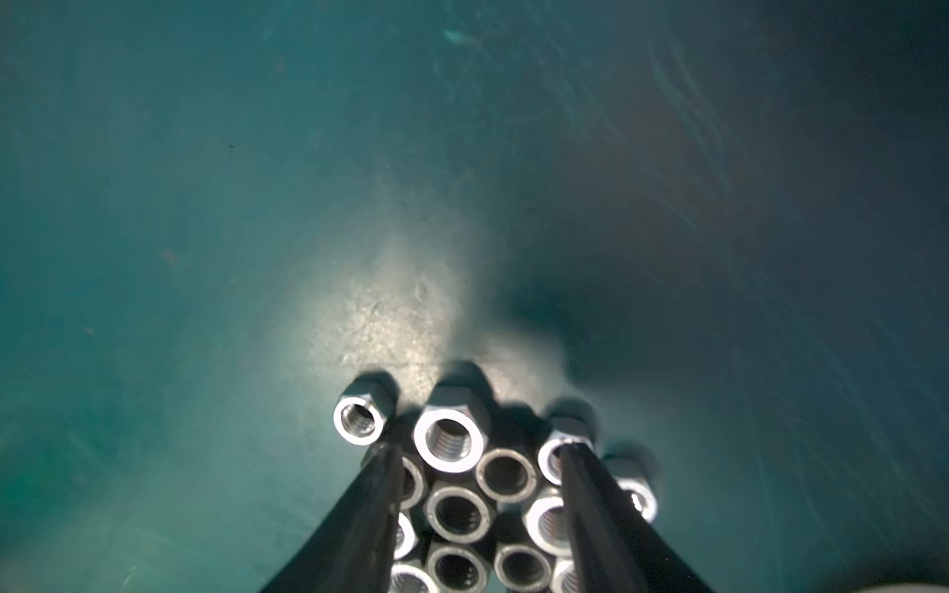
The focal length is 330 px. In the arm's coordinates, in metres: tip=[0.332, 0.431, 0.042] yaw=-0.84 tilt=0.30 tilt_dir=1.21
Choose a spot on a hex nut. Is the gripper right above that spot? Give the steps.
Hex nut: pixel (452, 427)
Going straight down, the gripper lands at: (481, 442)
Gap right in the image ~ -0.011 m
Gap up in the image ~ 0.001 m
Image right, in the arm's axes = (cos(yaw), sin(yaw)) = (cos(-0.84), sin(-0.84)) = (0.667, -0.745)
Image up, in the arm's axes = (-sin(yaw), cos(yaw)) = (0.745, 0.667)
Move = gap right * image right + gap up * image up = -0.011 * (0.667, -0.745) + 0.001 * (0.745, 0.667) = (-0.007, 0.009) m
Goal = tip + move = (0.332, 0.431) + (-0.007, 0.009) = (0.325, 0.440) m
Distance to move = sqrt((-0.007)**2 + 0.009**2) = 0.011 m
Lined up (within 0.02 m)? 0.011 < 0.02, so yes
